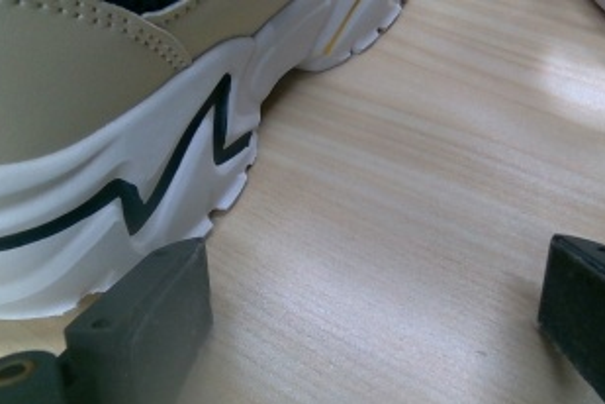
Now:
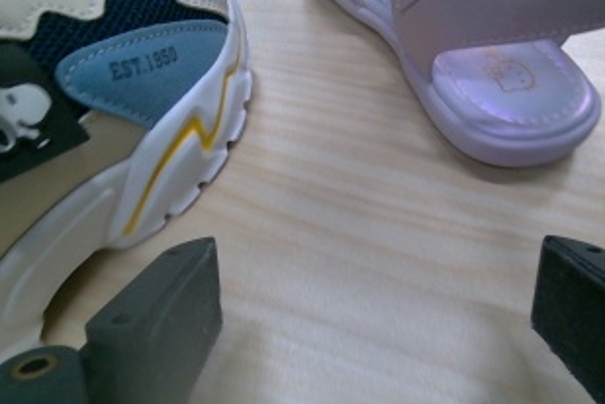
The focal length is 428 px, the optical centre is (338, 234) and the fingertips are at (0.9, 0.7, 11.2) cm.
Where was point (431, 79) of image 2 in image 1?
out of view
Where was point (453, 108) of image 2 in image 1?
out of view
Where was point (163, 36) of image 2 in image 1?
out of view
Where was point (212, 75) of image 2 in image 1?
out of view
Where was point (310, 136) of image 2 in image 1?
[473, 4]
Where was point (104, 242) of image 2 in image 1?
[308, 55]
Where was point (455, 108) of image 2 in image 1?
out of view
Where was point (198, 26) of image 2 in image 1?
out of view
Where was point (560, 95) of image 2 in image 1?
out of view
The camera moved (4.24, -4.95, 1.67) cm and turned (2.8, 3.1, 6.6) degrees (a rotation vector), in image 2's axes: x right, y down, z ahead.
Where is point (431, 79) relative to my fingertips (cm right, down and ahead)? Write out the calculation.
Match in image 1: out of view, so can't triangulate
Depth ≈ 14.6 cm
Right of the camera = (x - centre x) × depth / focal length = (431 - 338) × 14.6 / 428 = 3.2 cm
Down from the camera = (y - centre y) × depth / focal length = (79 - 234) × 14.6 / 428 = -5.3 cm
From the fingertips = (right, down, depth) - fingertips = (3.2, -5.3, 14.6) - (0.9, 0.7, 11.2) = (2.3, -6.0, 3.4) cm
Would the fingertips close on that exact spot? no
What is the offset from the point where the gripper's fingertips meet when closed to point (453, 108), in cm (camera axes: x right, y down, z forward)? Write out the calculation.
Match in image 1: out of view, so can't triangulate
Depth ≈ 13.8 cm
Right of the camera = (x - centre x) × depth / focal length = (453 - 338) × 13.8 / 428 = 3.7 cm
Down from the camera = (y - centre y) × depth / focal length = (108 - 234) × 13.8 / 428 = -4.1 cm
From the fingertips = (right, down, depth) - fingertips = (3.7, -4.1, 13.8) - (0.9, 0.7, 11.2) = (2.8, -4.8, 2.6) cm
Would the fingertips close on that exact spot? no
